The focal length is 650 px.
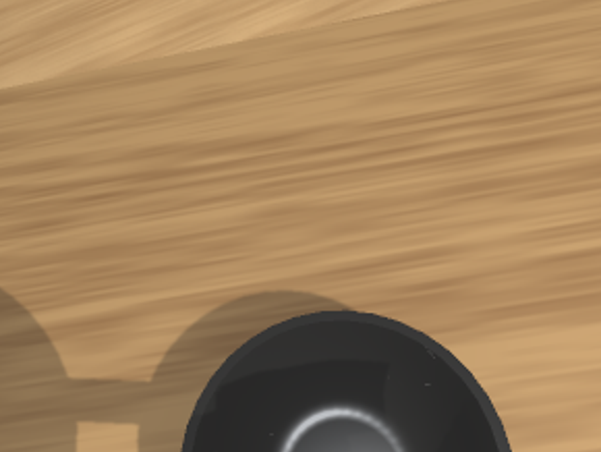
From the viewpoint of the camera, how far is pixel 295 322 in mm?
187

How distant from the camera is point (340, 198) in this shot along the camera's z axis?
0.234 meters

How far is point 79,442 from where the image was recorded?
0.204 meters

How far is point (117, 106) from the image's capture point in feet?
0.867

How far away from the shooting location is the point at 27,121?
0.266 meters

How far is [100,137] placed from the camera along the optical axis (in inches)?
10.15

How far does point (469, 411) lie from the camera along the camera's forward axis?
177mm

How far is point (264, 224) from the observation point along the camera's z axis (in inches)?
9.15

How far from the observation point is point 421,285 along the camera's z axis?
0.217m
